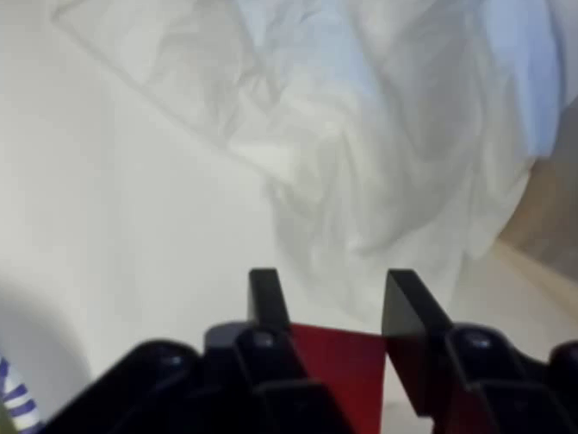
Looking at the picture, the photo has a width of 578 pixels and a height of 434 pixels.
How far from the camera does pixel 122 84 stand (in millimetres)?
292

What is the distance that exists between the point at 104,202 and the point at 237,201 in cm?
6.5

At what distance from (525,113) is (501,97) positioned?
0.043 ft

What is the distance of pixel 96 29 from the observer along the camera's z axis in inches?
11.00

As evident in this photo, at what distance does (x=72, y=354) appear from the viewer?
12.29 inches

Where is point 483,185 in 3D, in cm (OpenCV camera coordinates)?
(7.9, -1.2, 27.1)

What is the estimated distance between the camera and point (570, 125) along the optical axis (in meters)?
0.294

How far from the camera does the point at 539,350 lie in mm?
329

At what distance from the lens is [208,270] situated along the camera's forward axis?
0.311 metres

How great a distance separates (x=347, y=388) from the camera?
157mm

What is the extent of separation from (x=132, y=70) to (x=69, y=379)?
0.159 m

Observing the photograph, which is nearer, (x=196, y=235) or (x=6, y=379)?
(x=6, y=379)

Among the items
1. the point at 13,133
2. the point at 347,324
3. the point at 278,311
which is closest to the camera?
the point at 278,311

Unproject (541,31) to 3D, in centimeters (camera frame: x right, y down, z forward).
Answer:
(10.2, -7.6, 27.7)

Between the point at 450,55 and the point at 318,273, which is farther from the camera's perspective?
the point at 318,273

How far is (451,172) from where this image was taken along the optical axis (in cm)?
26.7

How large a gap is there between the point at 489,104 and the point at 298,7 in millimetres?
87

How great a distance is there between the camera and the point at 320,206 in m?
0.285

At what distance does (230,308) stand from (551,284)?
144 millimetres

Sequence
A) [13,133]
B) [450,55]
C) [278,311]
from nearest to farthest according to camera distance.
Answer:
[278,311]
[450,55]
[13,133]

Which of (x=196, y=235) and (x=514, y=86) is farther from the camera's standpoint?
(x=196, y=235)

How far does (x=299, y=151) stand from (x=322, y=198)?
2.4 centimetres

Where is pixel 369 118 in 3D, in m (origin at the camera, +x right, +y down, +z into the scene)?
(0.033, -0.042, 0.276)
